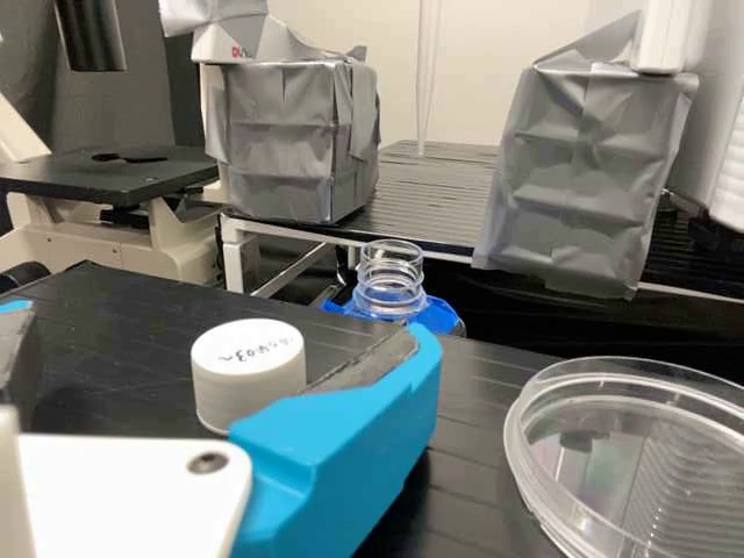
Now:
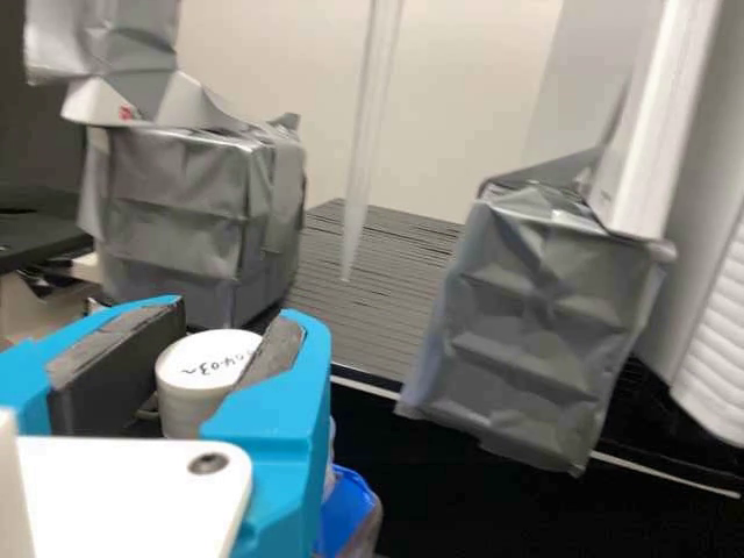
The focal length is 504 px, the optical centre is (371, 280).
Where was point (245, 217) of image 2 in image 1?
[335, 125]
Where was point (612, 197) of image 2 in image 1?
[639, 44]
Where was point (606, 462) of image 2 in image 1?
[656, 291]
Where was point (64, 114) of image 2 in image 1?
[193, 57]
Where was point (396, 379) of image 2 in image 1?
[469, 246]
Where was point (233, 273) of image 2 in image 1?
[329, 173]
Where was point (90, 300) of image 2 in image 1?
[221, 214]
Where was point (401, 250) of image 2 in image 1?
[468, 170]
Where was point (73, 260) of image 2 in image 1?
[204, 187]
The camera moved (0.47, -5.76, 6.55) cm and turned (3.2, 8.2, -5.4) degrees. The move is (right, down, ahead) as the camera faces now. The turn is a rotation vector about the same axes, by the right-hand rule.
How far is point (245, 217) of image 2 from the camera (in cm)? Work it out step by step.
Same point in image 1: (335, 125)
Lens distortion: small
Corrected for the turn = (335, 125) rotated by (-3.2, -8.2, 5.4) degrees = (276, 147)
Shift in y = 147 - 217 = -70 px
Pixels from centre = 147 - 280 = -133 px
Depth = (focal length · move down - pixels from centre · move ahead) / shift = (504 · (-5.76) - (-133) · 6.55) / (-70) = (-2903.04 - (-871.15)) / (-70) = -2031.89 / (-70) = 29.0 cm
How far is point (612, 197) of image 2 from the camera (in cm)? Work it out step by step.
Same point in image 1: (639, 44)
Lens distortion: small
Corrected for the turn = (639, 44) rotated by (-3.2, -8.2, 5.4) degrees = (565, 112)
Shift in y = 112 - 197 = -85 px
Pixels from centre = 112 - 280 = -168 px
Depth = (focal length · move down - pixels from centre · move ahead) / shift = (504 · (-5.76) - (-168) · 6.55) / (-85) = (-2903.04 - (-1100.4)) / (-85) = -1802.64 / (-85) = 21.2 cm
